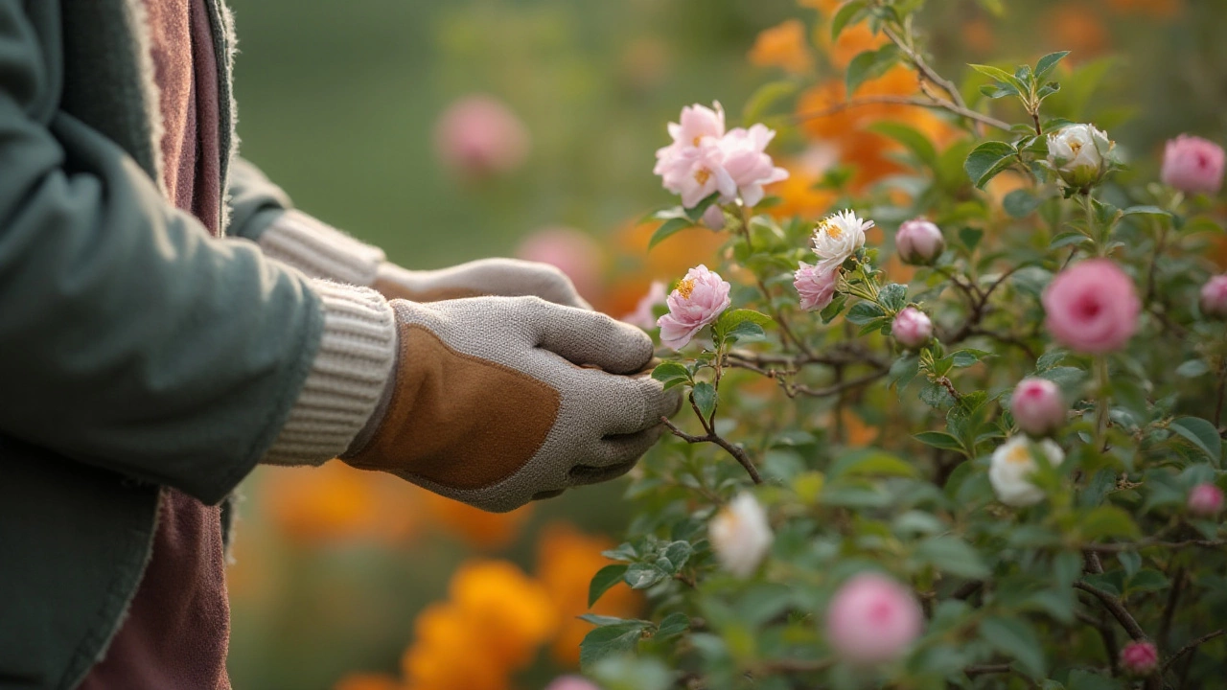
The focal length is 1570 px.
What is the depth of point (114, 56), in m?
0.762
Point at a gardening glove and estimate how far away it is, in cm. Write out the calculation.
Position in the image: (512, 401)
Edge pixels: (372, 415), (674, 391)
Size in the image = √((674 − 372)² + (415 − 391)²) = 303 px
True size ≈ 17.1 cm
Distance from the camera = focal length × true size / size in the image = 1570 × 17.1 / 303 = 88.6 cm
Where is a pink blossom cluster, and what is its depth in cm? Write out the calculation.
Position in the image: (715, 158)
Edge pixels: (660, 149), (787, 173)
Size in the image = √((787 − 660)² + (173 − 149)²) = 129 px
True size ≈ 7.8 cm
Distance from the camera = focal length × true size / size in the image = 1570 × 7.8 / 129 = 94.9 cm
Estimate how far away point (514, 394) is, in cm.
87.6
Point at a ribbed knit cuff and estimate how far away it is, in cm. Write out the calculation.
Position in the image: (338, 376)
Edge pixels: (302, 464), (373, 289)
Size in the image = √((373 − 302)² + (464 − 289)²) = 189 px
True size ≈ 9.8 cm
Distance from the camera = focal length × true size / size in the image = 1570 × 9.8 / 189 = 81.4 cm
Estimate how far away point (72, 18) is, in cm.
75.9
